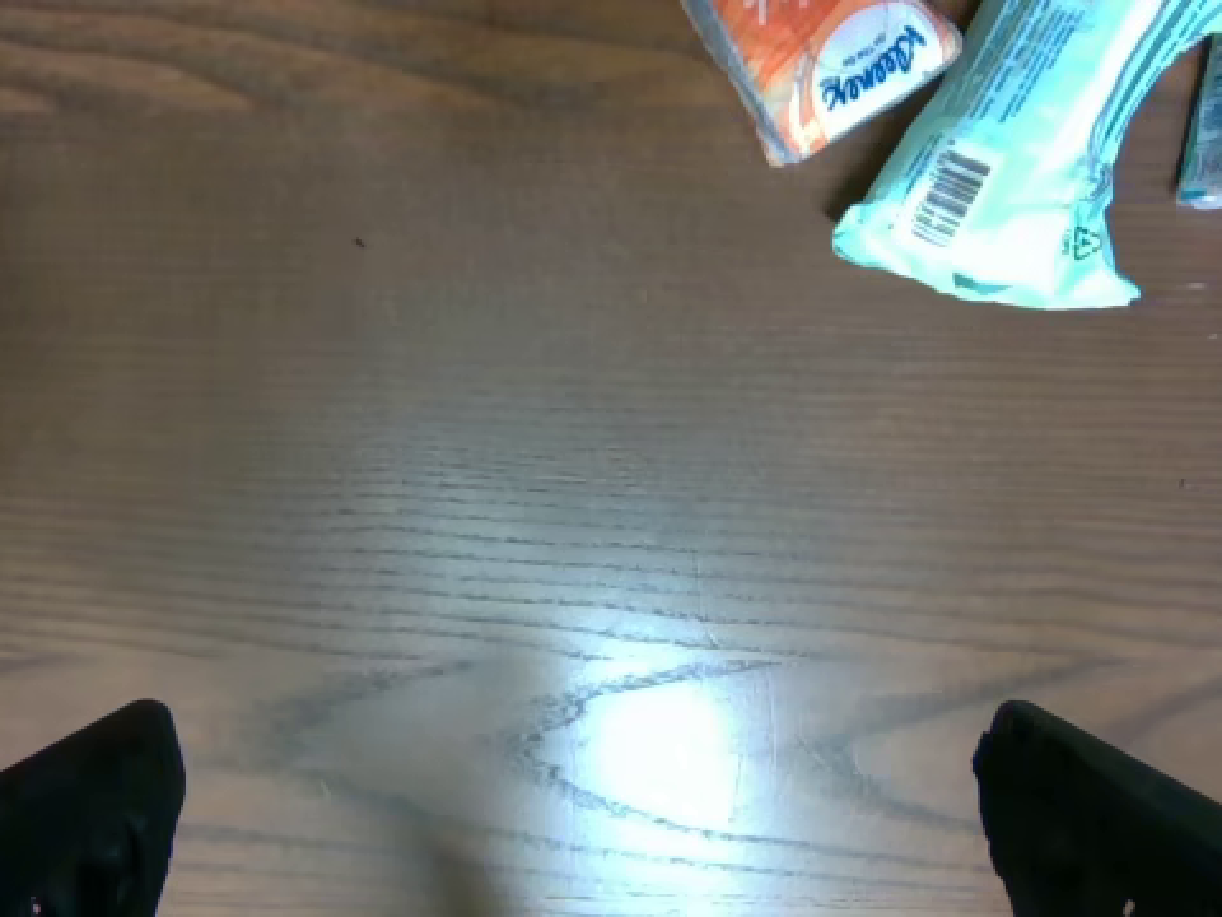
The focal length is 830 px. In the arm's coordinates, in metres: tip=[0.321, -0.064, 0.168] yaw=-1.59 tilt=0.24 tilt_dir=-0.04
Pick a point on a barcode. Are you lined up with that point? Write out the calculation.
Barcode: at (958, 169)
Where the gripper would land: (565, 446)
Offset right in the picture: about 0.101 m
Offset up in the picture: about 0.084 m
Picture right, in the arm's axes = (cos(yaw), sin(yaw)) = (cos(-1.59), sin(-1.59)) = (-0.019, -1.000)
Picture up, in the arm's axes = (-sin(yaw), cos(yaw)) = (1.000, -0.019)
Move = offset right * picture right + offset up * picture up = 0.101 * (-0.019, -1.000) + 0.084 * (1.000, -0.019) = (0.082, -0.103) m
Goal = tip + move = (0.321, -0.064) + (0.082, -0.103) = (0.403, -0.167) m
Length of the move = sqrt(0.082^2 + (-0.103)^2) = 0.132 m
Lined up (within 0.02 m)? 0.132 >= 0.02, so no
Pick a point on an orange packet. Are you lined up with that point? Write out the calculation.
Orange packet: at (823, 59)
Where the gripper would land: (565, 446)
Offset right in the picture: about 0.064 m
Offset up in the picture: about 0.109 m
Picture right, in the arm's axes = (cos(yaw), sin(yaw)) = (cos(-1.59), sin(-1.59)) = (-0.019, -1.000)
Picture up, in the arm's axes = (-sin(yaw), cos(yaw)) = (1.000, -0.019)
Move = offset right * picture right + offset up * picture up = 0.064 * (-0.019, -1.000) + 0.109 * (1.000, -0.019) = (0.108, -0.066) m
Goal = tip + move = (0.321, -0.064) + (0.108, -0.066) = (0.429, -0.130) m
Length of the move = sqrt(0.108^2 + (-0.066)^2) = 0.127 m
Lined up (within 0.02 m)? 0.127 >= 0.02, so no
